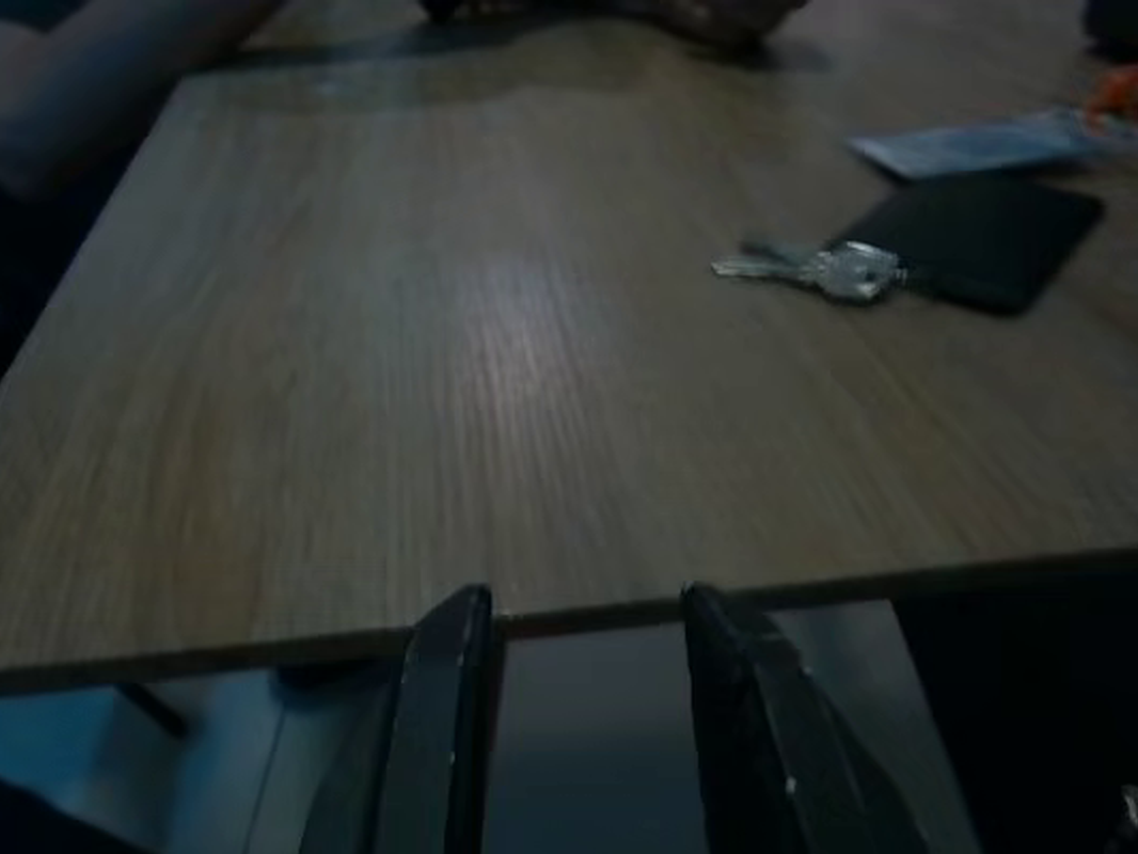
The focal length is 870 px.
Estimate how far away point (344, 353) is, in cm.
26.0
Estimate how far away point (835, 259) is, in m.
0.271
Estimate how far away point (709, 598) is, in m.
0.104
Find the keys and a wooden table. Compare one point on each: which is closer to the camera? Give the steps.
Keys: pixel (820, 267), depth ≈ 26.9 cm
Wooden table: pixel (374, 425), depth ≈ 23.2 cm
Comparison: 23.2 < 26.9
Answer: wooden table
